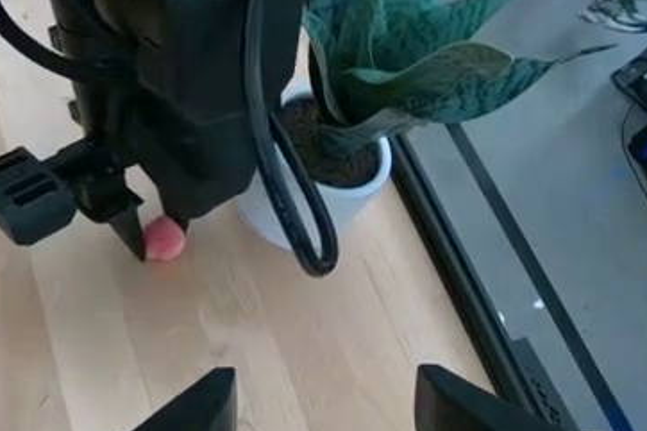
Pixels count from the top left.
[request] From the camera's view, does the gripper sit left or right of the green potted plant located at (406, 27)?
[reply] left
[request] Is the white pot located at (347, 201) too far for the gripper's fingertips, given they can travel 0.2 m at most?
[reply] yes
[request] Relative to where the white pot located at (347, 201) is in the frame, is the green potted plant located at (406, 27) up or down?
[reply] up
